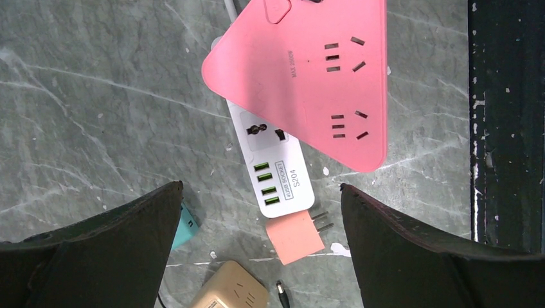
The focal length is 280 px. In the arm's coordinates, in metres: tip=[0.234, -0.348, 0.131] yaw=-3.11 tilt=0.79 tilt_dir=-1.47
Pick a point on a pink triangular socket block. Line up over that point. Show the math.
Pink triangular socket block: pixel (294, 64)
Spot straight below the gripper: (272, 166)
Error right in the image: about 0.016 m
Error up in the image: about 0.070 m
Image right, in the arm's axes = (cos(yaw), sin(yaw)) = (cos(-3.11), sin(-3.11)) = (-1.000, -0.032)
Image up, in the arm's axes = (-sin(yaw), cos(yaw)) = (0.032, -1.000)
Move = error right * image right + error up * image up = 0.016 * (-1.000, -0.032) + 0.070 * (0.032, -1.000) = (-0.014, -0.071) m
Target = tip + move = (0.234, -0.348) + (-0.014, -0.071) = (0.220, -0.419) m
Length of the move = sqrt((-0.014)^2 + (-0.071)^2) = 0.072 m
Lined up already (within 0.02 m)? 0.072 >= 0.02, so no
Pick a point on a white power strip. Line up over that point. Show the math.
White power strip: pixel (271, 147)
Spot straight below the gripper: (272, 166)
Error right in the image: about -0.002 m
Error up in the image: about 0.015 m
Image right, in the arm's axes = (cos(yaw), sin(yaw)) = (cos(-3.11), sin(-3.11)) = (-1.000, -0.032)
Image up, in the arm's axes = (-sin(yaw), cos(yaw)) = (0.032, -1.000)
Move = error right * image right + error up * image up = -0.002 * (-1.000, -0.032) + 0.015 * (0.032, -1.000) = (0.002, -0.015) m
Target = tip + move = (0.234, -0.348) + (0.002, -0.015) = (0.236, -0.363) m
Length of the move = sqrt(0.002^2 + (-0.015)^2) = 0.015 m
Lined up already (within 0.02 m)? 0.015 < 0.02, so yes
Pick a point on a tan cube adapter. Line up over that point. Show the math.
Tan cube adapter: pixel (231, 290)
Spot straight below the gripper: (272, 166)
Error right in the image: about -0.034 m
Error up in the image: about -0.108 m
Image right, in the arm's axes = (cos(yaw), sin(yaw)) = (cos(-3.11), sin(-3.11)) = (-1.000, -0.032)
Image up, in the arm's axes = (-sin(yaw), cos(yaw)) = (0.032, -1.000)
Move = error right * image right + error up * image up = -0.034 * (-1.000, -0.032) + (-0.108) * (0.032, -1.000) = (0.031, 0.109) m
Target = tip + move = (0.234, -0.348) + (0.031, 0.109) = (0.265, -0.239) m
Length of the move = sqrt(0.031^2 + 0.109^2) = 0.113 m
Lined up already (within 0.02 m)? 0.113 >= 0.02, so no
